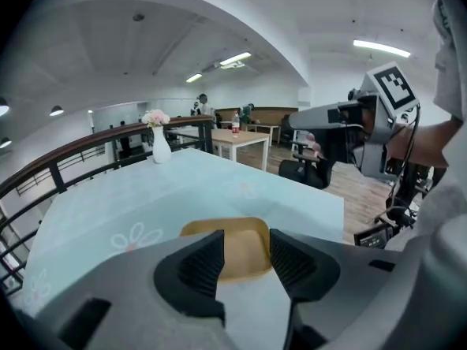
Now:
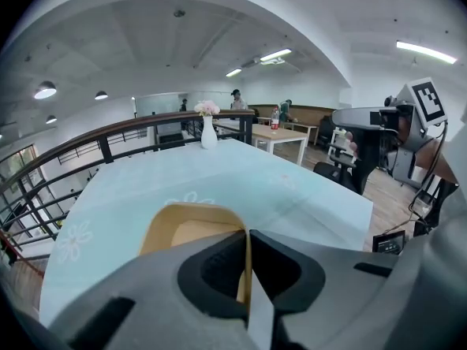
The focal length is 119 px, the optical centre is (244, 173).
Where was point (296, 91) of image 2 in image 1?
[256, 94]
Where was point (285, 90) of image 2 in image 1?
[246, 93]
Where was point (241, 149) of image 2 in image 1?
[198, 159]
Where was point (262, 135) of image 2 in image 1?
[223, 141]
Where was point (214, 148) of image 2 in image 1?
[169, 162]
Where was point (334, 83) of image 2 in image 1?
[292, 84]
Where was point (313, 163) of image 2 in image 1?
[278, 161]
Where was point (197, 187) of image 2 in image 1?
[146, 214]
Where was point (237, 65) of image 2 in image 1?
[197, 70]
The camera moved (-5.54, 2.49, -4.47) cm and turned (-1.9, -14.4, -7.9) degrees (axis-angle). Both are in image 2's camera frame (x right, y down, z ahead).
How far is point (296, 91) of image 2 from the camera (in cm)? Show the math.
Match in image 1: (256, 94)
Lens distortion: too large to triangulate
Depth by eye ≈ 389.9 cm
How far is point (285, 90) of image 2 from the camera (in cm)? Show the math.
Match in image 1: (246, 93)
Lens distortion: too large to triangulate
Depth by eye ≈ 420.6 cm
